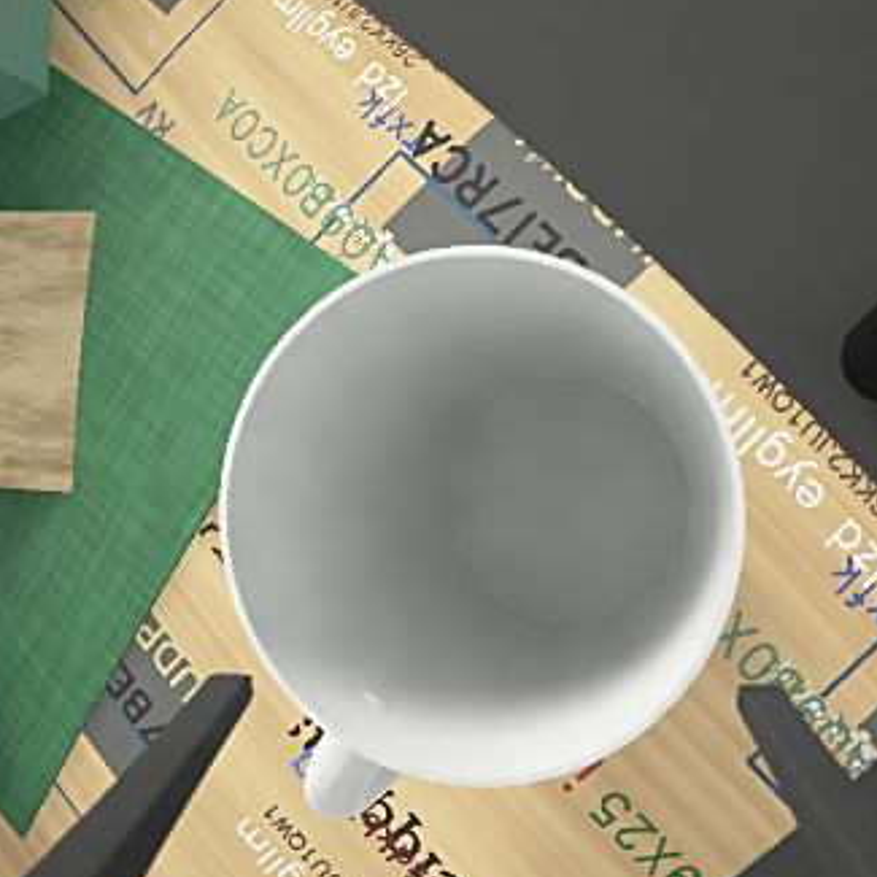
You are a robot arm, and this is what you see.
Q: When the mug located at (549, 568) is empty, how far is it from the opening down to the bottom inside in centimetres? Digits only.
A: 9.1
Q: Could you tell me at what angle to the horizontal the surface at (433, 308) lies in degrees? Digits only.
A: 88
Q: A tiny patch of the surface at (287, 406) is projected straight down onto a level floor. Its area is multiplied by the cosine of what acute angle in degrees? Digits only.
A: 89
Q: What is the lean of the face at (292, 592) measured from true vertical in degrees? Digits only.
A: 1
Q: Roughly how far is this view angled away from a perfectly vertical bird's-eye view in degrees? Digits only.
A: 17
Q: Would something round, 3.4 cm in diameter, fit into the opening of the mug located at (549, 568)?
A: yes
